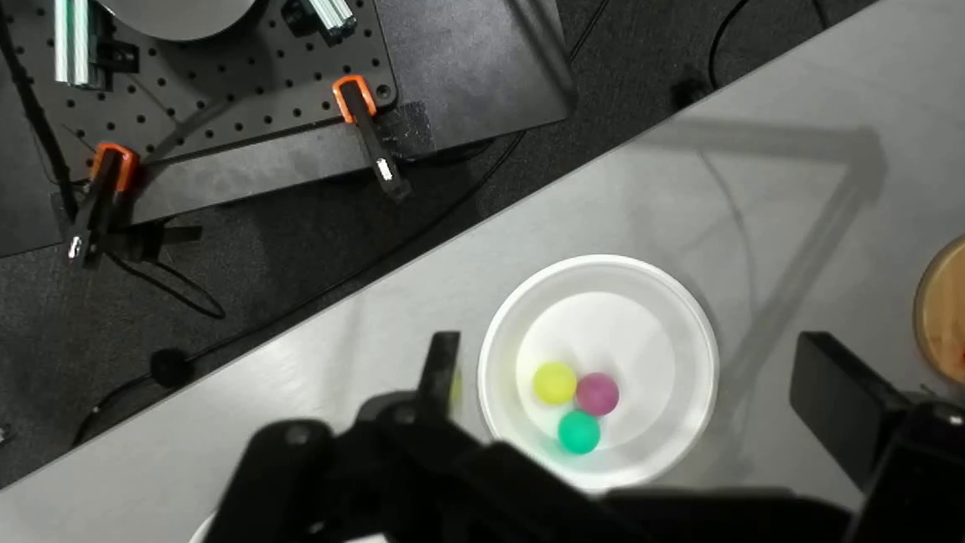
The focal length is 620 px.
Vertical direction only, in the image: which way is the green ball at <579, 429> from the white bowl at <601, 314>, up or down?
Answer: Down.
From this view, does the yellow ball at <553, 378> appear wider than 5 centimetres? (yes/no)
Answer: No.
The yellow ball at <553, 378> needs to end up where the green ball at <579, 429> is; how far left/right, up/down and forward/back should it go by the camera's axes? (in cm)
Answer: Right: 2.4 centimetres, down: 4.6 centimetres, forward: 0.2 centimetres.
